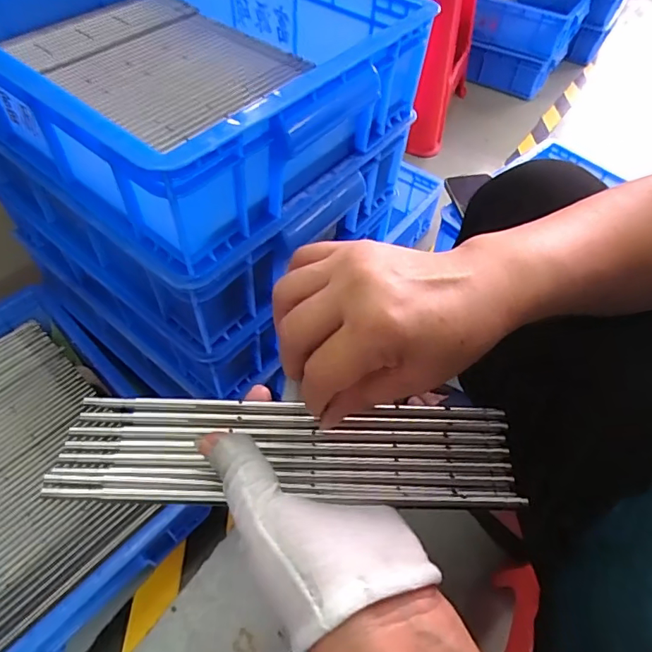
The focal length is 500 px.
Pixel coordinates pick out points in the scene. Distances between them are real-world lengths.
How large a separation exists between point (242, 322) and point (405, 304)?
9.31 inches

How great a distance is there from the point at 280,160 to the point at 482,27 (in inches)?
42.93

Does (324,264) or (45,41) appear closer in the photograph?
(324,264)

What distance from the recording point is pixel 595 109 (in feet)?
6.23

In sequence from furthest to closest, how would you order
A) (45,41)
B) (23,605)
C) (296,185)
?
(23,605) > (45,41) > (296,185)

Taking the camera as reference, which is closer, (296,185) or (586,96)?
(296,185)

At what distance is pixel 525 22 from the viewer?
1.12 meters

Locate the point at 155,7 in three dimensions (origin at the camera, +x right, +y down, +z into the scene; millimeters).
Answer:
(-199, -371, 534)

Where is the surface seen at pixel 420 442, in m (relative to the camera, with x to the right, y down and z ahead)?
(0.056, 0.068, 0.308)

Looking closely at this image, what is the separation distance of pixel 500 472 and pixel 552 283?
0.12 m

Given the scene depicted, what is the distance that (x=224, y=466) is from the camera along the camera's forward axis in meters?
0.26

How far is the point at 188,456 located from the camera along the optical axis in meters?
0.28

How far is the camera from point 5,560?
23.24 inches

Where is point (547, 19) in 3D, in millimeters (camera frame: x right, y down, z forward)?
(526, -730, 1104)

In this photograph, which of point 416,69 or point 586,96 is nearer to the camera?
point 416,69

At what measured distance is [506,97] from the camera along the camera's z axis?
126.1 cm

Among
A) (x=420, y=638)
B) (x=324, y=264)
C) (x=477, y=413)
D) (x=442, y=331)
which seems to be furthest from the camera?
(x=477, y=413)

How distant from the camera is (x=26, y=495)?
24.55 inches

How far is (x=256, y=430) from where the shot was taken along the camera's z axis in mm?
299

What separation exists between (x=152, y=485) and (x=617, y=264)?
0.28 metres

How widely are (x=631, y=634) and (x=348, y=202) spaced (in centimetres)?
35.0

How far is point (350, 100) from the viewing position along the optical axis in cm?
37.1

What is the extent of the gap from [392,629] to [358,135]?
1.155 ft
